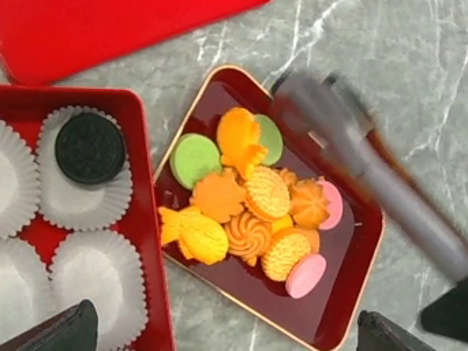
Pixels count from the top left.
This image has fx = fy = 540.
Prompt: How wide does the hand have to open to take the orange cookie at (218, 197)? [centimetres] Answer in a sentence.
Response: The orange cookie at (218, 197) is roughly 3.5cm across.

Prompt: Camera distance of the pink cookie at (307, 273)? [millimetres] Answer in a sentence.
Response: The distance between the lens and the pink cookie at (307, 273) is 469mm.

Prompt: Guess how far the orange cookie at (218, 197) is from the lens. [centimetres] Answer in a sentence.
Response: Measured from the camera, the orange cookie at (218, 197) is 41.0cm away.

